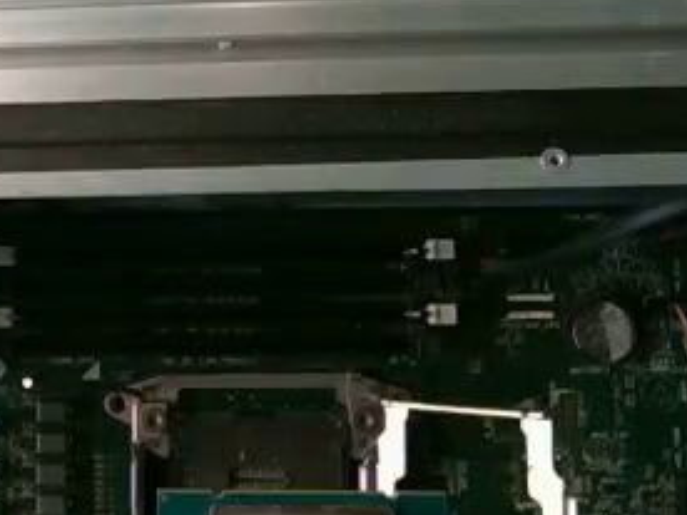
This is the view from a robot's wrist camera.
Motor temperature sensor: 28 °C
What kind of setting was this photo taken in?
It was taken looking into a computer case at its circuit board.
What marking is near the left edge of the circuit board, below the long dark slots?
There is a small pale triangle printed on the board.
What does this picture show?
It shows the inside of a computer, with a dark green circuit board, a processor socket, a chip at the bottom edge, memory slots and metal rails across the top.
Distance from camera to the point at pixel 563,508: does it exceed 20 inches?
no
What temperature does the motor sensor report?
28 °C
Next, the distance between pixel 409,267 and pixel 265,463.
The straight-line distance between pixel 409,267 and pixel 265,463 is 3.2 inches.
